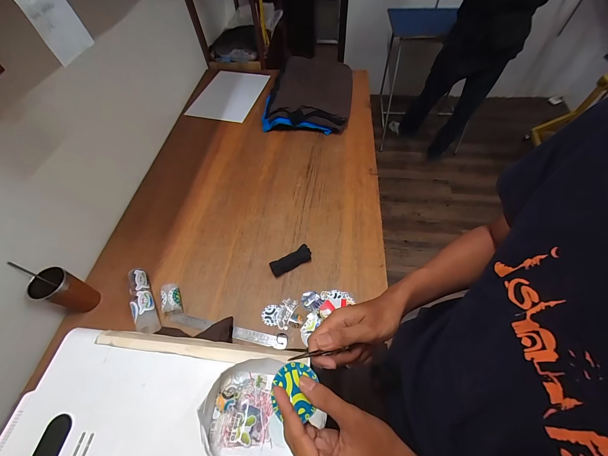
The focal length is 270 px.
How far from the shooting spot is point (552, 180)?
0.836 ft

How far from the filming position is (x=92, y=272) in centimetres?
75.2

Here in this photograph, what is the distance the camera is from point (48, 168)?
0.604m

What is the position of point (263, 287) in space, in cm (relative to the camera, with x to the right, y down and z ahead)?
(-11.7, 17.4, 77.3)

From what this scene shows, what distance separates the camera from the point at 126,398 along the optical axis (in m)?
0.489

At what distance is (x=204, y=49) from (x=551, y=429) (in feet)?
6.223

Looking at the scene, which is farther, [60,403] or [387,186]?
[387,186]

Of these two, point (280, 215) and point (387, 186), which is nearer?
point (280, 215)

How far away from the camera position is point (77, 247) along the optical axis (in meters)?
0.703

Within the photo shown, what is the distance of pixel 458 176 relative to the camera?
2.104m

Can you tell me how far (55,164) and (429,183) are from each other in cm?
212.7

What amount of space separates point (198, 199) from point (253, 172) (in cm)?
22.6

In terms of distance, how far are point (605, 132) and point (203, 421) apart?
60.8 cm

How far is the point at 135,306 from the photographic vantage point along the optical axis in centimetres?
70.1

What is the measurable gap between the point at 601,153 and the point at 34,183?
0.943 meters

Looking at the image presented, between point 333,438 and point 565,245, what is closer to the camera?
point 565,245

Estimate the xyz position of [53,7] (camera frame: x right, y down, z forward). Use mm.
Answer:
(-367, -323, 389)

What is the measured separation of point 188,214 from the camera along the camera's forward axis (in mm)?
945

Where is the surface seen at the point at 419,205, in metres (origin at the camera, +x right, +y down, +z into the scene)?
(0.845, -0.165, 1.945)

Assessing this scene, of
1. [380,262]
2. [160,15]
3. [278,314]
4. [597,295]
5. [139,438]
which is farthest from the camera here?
[160,15]

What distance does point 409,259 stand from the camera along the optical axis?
5.481 feet

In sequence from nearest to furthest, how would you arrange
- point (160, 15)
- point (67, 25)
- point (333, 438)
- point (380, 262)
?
1. point (333, 438)
2. point (67, 25)
3. point (380, 262)
4. point (160, 15)

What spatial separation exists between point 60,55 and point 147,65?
2.890ft
